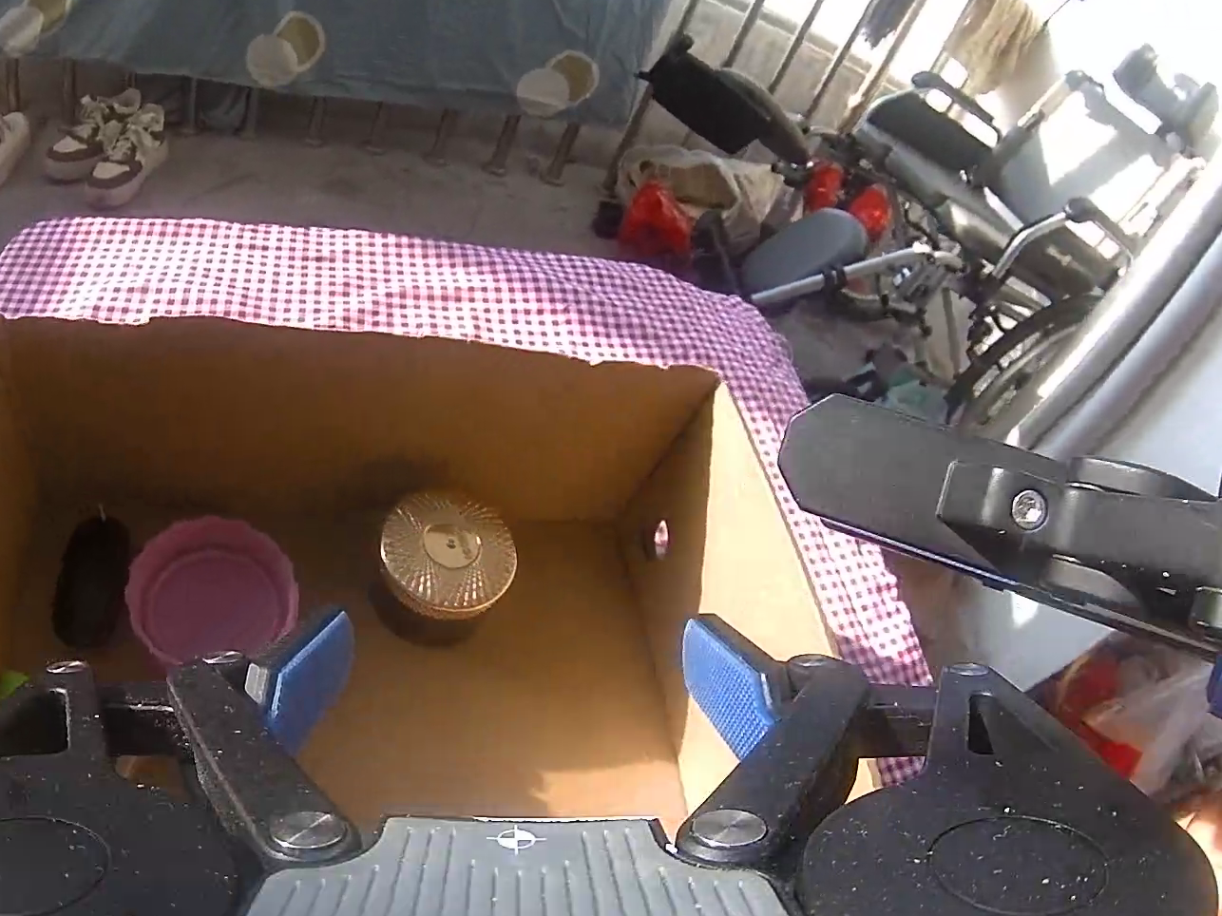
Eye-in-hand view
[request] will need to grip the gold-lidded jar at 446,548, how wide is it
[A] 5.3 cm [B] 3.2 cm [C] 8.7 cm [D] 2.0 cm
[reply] A
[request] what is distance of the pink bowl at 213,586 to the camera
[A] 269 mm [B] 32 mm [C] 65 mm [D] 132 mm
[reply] A
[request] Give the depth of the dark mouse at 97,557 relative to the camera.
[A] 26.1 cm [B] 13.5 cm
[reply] A
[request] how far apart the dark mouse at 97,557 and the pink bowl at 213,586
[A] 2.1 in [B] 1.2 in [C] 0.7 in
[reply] A
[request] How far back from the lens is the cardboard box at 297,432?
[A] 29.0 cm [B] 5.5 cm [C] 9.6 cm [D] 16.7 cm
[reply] A
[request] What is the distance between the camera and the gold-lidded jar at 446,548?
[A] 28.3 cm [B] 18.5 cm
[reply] A
